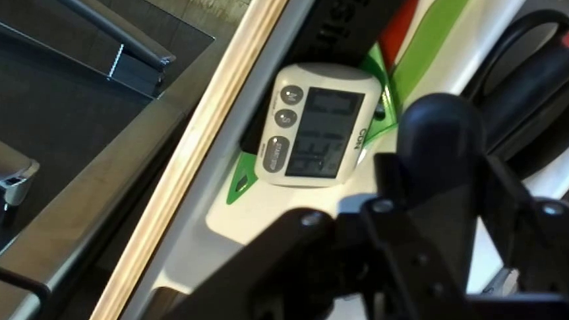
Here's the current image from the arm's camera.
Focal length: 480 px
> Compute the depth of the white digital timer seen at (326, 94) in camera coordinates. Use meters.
0.268 m
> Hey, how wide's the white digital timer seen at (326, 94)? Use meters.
0.061 m
